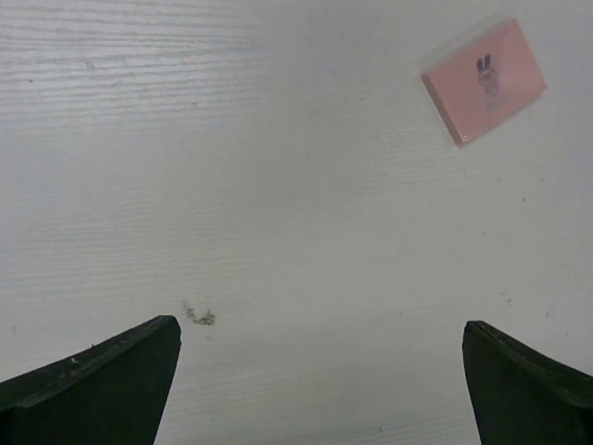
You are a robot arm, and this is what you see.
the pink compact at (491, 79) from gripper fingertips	9 in
